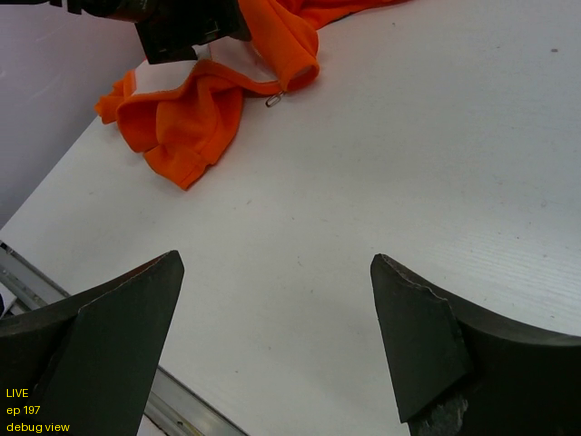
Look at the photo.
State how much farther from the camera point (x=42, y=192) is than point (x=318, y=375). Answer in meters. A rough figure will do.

0.32

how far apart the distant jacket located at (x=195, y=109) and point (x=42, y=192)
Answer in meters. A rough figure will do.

0.36

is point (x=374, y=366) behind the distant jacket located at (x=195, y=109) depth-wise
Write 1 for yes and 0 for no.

0

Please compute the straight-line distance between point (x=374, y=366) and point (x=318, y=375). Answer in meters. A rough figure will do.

0.05

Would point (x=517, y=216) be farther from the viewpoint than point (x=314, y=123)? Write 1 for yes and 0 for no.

0

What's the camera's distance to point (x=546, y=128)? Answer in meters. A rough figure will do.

0.34

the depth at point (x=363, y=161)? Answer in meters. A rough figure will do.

0.40

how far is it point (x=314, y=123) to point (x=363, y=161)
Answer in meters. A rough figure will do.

0.10

